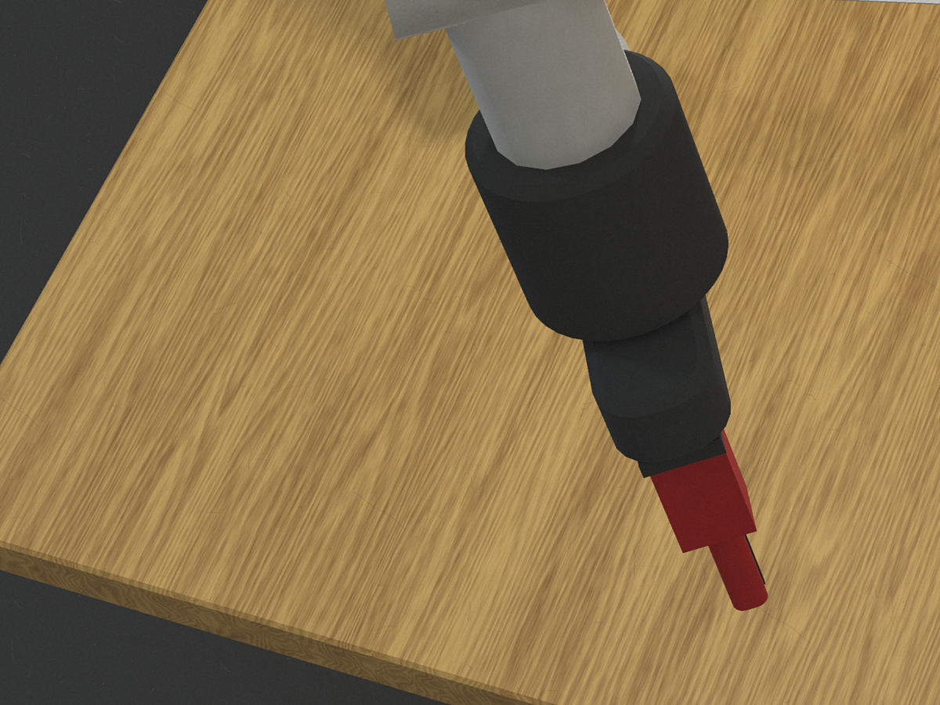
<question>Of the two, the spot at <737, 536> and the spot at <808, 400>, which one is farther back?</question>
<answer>the spot at <808, 400></answer>
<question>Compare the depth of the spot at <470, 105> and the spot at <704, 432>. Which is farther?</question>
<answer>the spot at <470, 105></answer>
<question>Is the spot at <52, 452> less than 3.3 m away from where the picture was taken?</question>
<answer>yes</answer>
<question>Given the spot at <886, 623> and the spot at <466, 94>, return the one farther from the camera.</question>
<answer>the spot at <466, 94></answer>
